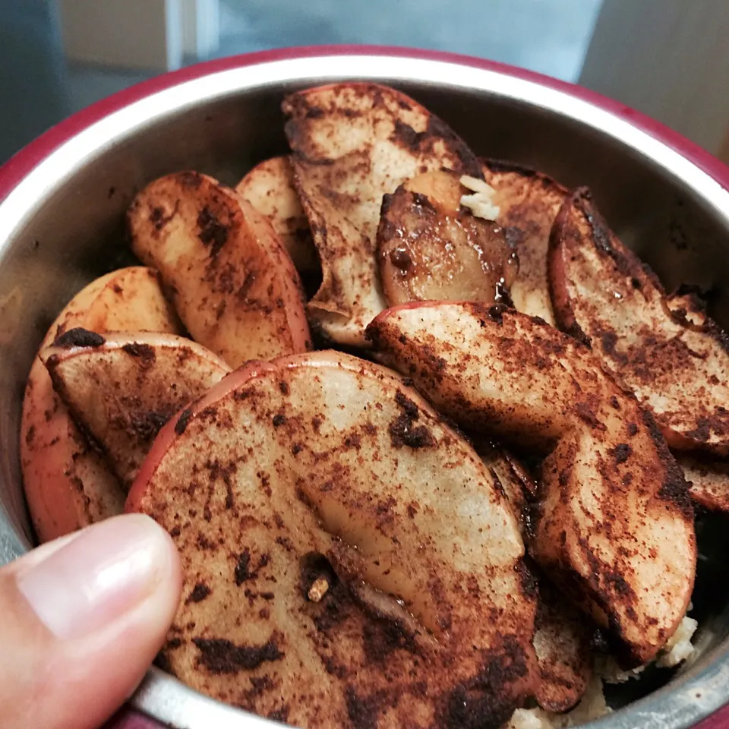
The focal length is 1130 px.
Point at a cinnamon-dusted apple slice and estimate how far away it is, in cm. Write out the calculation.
Pixel: (583, 466)
Opposite edges: (437, 302), (683, 612)
Apparent size = sqrt((683 - 437)**2 + (612 - 302)**2) = 396 px
Actual size ~ 5.8 cm
Depth = focal length * actual size / apparent size = 1130 * 5.8 / 396 = 16.6 cm
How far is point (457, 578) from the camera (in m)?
0.155
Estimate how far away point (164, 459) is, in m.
0.153
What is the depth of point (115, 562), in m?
0.134
